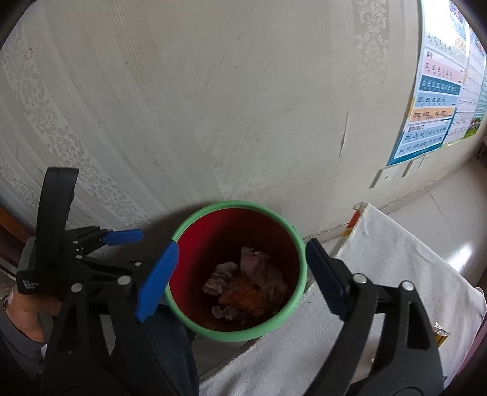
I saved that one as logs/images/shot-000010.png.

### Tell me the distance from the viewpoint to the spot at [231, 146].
284 millimetres

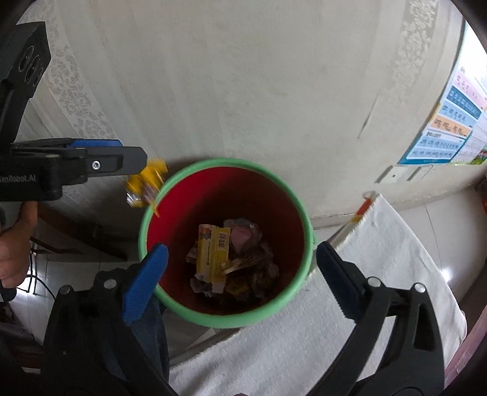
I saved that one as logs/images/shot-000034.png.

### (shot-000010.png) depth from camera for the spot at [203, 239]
380 millimetres

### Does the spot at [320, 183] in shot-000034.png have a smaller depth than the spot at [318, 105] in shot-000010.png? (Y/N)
N

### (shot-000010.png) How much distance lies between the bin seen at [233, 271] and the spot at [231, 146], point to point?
299 millimetres

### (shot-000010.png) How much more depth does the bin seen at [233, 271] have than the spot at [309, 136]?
131 millimetres

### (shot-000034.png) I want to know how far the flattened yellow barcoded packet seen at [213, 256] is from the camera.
345 millimetres

